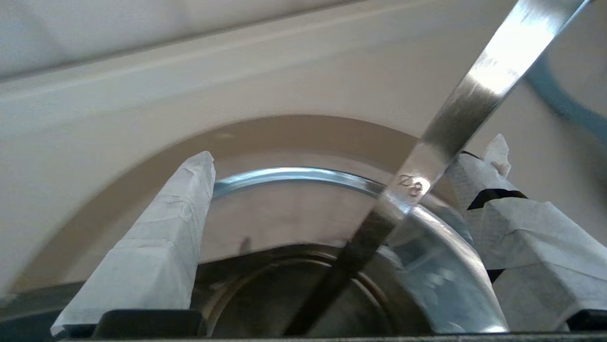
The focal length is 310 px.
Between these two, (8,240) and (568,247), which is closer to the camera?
(568,247)

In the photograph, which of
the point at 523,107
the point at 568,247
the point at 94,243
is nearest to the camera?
the point at 568,247

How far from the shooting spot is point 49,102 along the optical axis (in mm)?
181

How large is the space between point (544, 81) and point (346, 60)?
0.145 metres

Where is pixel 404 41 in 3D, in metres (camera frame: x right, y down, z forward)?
(0.074, -0.096, 0.226)

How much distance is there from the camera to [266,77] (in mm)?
209

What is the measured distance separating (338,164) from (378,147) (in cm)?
2.9

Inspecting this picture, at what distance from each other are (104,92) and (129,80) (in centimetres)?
1.7

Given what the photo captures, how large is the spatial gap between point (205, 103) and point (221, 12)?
0.060 m

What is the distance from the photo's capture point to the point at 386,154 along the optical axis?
7.21 inches

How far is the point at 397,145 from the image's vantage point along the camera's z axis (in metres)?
0.187

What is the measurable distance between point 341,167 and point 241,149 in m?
0.059

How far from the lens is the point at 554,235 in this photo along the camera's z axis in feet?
0.248

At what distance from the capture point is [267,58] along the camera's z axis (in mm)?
205

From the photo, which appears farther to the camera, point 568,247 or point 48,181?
point 48,181

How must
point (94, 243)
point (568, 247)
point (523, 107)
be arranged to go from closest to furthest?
point (568, 247), point (94, 243), point (523, 107)

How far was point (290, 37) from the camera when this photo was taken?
0.651 feet

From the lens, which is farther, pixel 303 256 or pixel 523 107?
pixel 523 107

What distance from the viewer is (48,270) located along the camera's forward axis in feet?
0.497

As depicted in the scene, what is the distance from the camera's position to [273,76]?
8.26 inches

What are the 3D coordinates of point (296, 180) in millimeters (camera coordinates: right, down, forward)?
(-4, 6, 174)

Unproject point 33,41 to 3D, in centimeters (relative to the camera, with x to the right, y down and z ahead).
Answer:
(-15.3, -7.4, 17.6)

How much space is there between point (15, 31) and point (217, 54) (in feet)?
0.349
